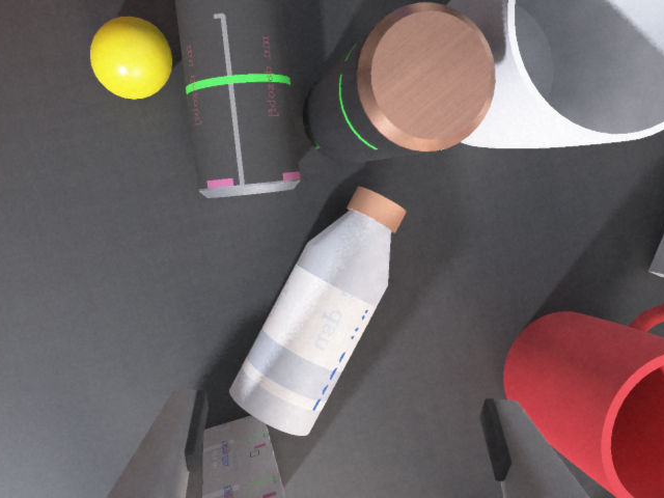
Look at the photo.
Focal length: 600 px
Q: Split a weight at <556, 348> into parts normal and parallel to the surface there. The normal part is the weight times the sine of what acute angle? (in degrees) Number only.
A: 2
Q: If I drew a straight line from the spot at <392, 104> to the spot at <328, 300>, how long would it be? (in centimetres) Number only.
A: 12.2
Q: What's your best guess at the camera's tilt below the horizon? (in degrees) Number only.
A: 77
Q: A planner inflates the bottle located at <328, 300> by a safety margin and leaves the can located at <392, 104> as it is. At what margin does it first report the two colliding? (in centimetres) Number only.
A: 1.3
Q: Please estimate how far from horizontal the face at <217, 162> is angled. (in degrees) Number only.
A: 37
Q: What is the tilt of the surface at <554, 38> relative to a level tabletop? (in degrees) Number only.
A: 84
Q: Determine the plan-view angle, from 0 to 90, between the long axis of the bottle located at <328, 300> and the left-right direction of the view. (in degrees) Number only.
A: 61
